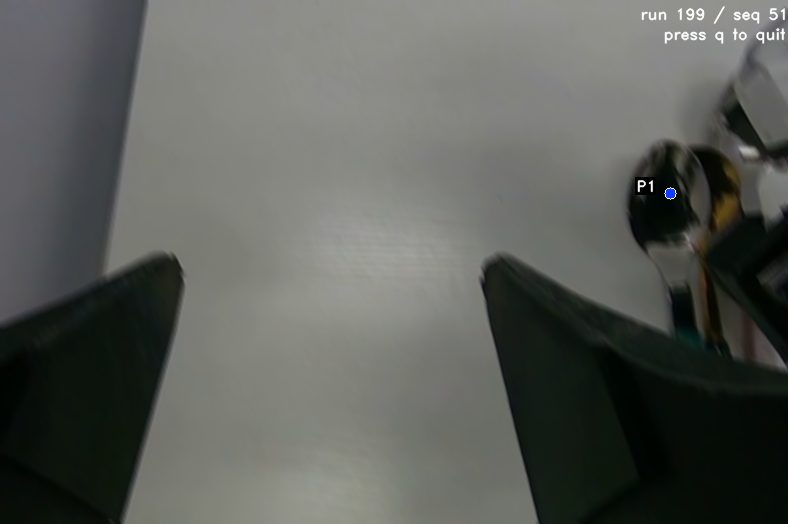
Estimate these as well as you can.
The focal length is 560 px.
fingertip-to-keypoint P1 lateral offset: Right by 170 millimeters
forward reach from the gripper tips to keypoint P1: 101 millimeters
